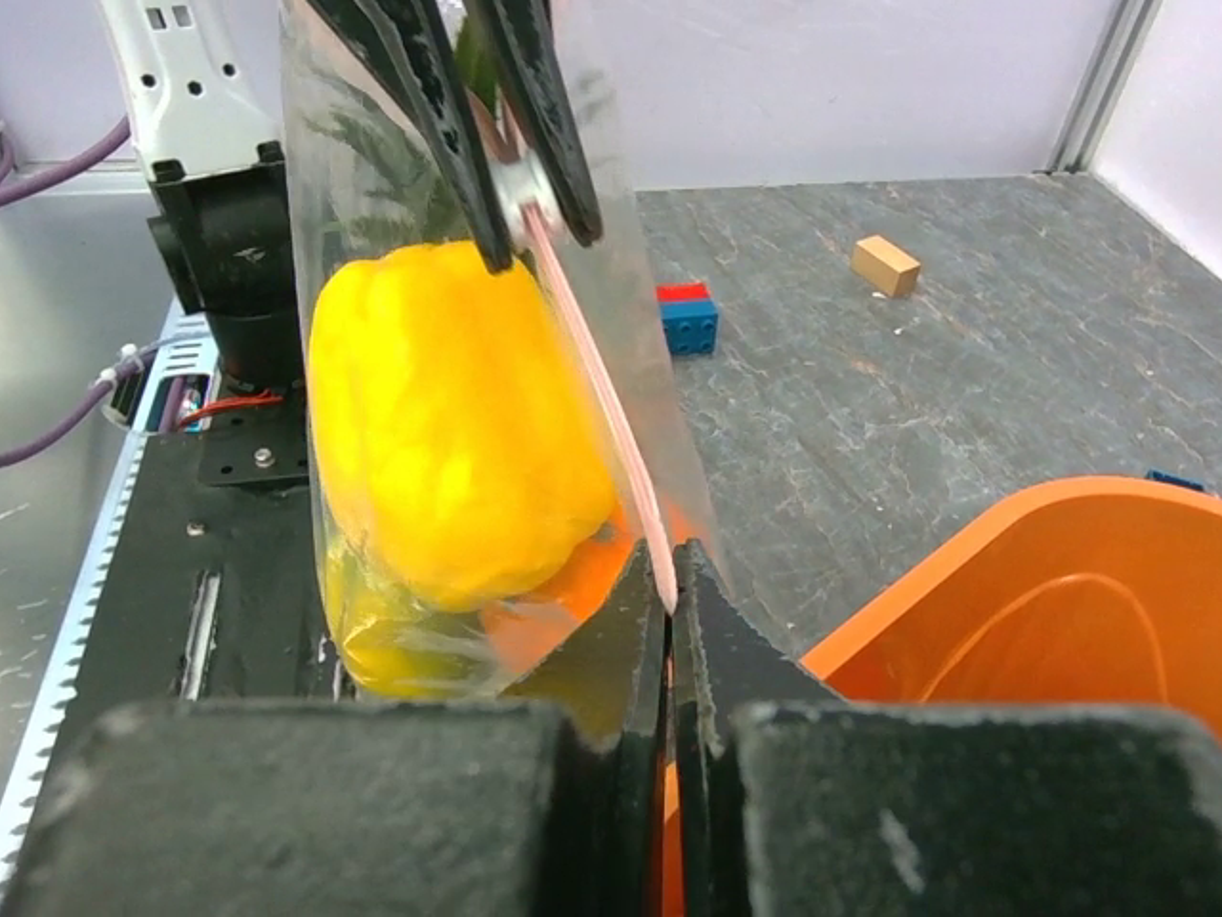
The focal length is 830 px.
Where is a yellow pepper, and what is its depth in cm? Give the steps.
Pixel: (466, 482)
Edges: (402, 248), (500, 598)
Apparent size = √((500 - 402)² + (598 - 248)²) = 363 px
Actual size ≈ 8.3 cm
Depth = focal length · actual size / apparent size = 830 · 8.3 / 363 = 19.0 cm
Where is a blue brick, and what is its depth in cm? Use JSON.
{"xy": [686, 316], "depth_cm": 55.3}
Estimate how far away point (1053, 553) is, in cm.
27.9
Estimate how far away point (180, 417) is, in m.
0.492
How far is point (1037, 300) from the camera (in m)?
0.661
